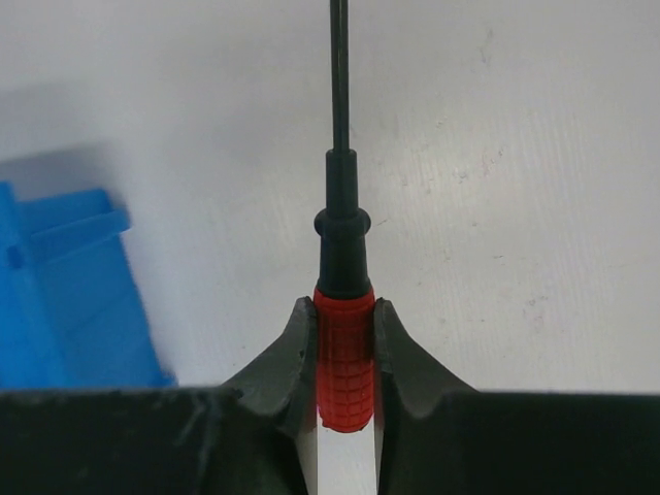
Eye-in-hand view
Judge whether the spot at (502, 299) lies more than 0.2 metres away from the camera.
yes
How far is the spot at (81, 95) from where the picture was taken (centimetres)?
30.2 centimetres
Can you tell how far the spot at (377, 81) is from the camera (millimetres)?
294 millimetres
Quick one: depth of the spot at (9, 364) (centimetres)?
35.4 centimetres
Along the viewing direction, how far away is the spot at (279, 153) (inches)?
12.1 inches
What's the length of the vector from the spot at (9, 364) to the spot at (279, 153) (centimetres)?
26.8 centimetres
